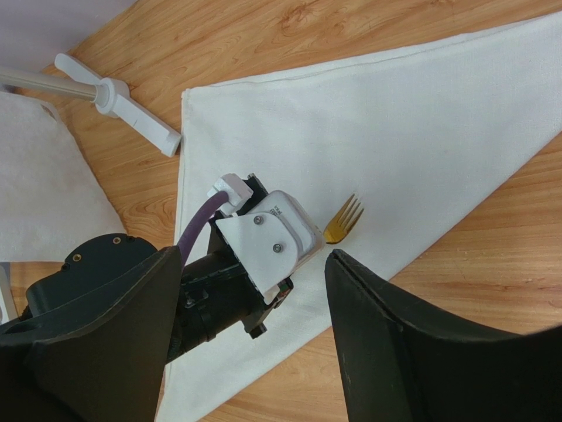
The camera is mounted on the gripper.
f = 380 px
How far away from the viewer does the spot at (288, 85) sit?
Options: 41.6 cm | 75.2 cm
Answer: 41.6 cm
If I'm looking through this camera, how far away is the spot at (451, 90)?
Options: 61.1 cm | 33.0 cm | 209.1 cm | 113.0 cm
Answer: 33.0 cm
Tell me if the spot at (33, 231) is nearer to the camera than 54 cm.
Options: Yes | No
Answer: Yes
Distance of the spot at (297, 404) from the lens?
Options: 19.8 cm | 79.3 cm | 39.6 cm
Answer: 39.6 cm
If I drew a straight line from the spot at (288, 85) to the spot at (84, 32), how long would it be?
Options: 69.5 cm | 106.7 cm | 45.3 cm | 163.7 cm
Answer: 45.3 cm
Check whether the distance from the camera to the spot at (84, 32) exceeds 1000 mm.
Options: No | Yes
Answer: No
